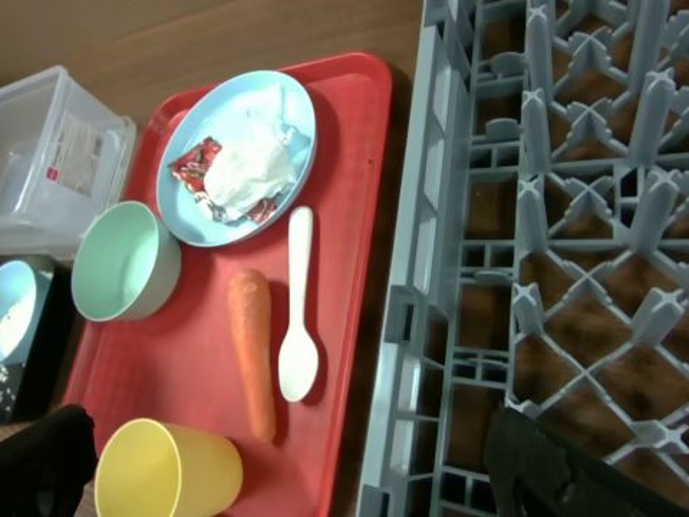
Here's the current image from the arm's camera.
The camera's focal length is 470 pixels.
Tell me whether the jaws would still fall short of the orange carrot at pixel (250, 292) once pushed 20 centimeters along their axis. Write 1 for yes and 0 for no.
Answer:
1
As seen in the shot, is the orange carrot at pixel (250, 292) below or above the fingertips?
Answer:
Above
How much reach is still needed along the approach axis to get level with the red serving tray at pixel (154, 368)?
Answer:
27.6 centimeters
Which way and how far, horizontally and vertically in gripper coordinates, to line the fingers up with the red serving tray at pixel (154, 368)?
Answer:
Left: 12.5 centimeters, down: 20.1 centimeters
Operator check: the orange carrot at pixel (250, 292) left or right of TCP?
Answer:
Left
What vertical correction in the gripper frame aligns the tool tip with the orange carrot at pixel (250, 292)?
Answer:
Down: 10.4 centimeters
